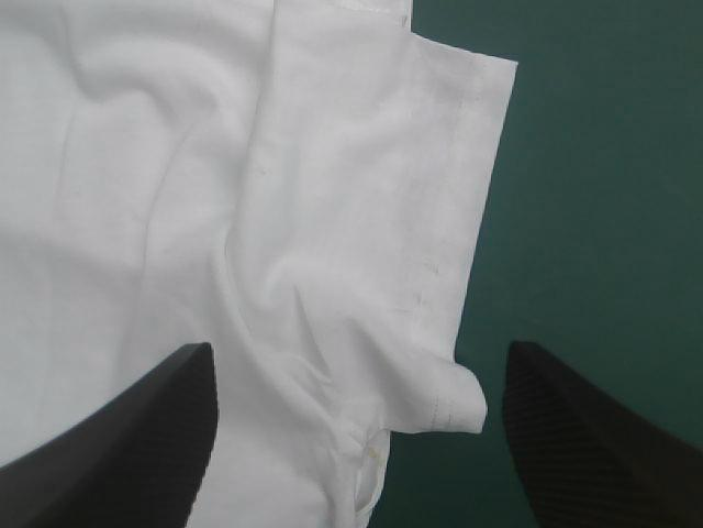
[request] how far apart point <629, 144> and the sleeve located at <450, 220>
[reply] Around 8.9 centimetres.
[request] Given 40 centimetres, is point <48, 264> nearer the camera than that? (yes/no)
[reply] yes
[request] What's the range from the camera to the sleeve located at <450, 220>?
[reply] It's roughly 25.5 centimetres from the lens.
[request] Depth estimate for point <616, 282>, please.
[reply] It's 25.4 centimetres away.
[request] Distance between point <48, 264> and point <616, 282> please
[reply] My estimate is 26.4 centimetres.
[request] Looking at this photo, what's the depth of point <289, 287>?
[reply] Close to 25.6 centimetres.
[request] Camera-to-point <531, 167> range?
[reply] About 25.4 centimetres.
